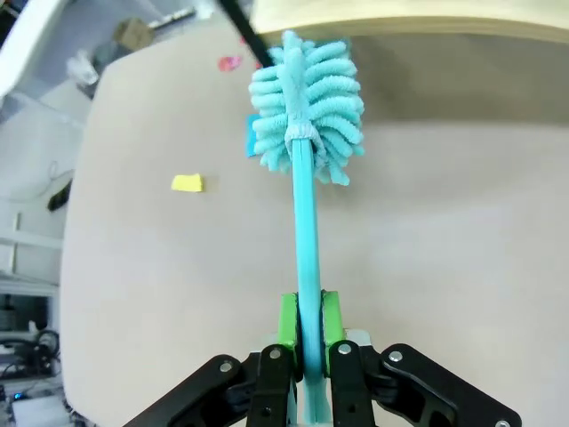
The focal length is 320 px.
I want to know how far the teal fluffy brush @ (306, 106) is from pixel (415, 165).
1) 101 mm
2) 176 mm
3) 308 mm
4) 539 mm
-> 2
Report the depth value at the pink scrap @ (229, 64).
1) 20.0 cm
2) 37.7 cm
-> 2
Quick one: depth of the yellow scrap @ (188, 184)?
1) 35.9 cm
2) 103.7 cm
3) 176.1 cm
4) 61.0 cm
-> 1
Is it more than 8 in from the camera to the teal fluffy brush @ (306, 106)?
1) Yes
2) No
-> 2
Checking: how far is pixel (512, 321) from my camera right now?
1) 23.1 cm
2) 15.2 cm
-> 1
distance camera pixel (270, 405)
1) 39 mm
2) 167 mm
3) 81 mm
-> 3
